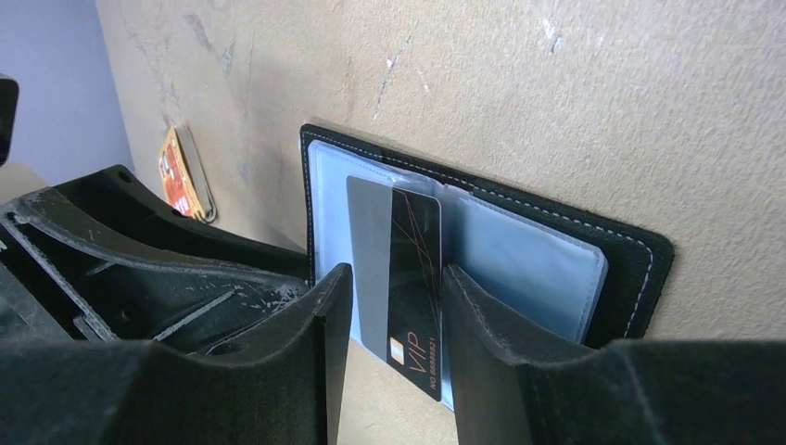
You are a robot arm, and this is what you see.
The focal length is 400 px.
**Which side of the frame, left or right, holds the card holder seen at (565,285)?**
Right

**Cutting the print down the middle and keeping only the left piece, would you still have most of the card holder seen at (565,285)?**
No

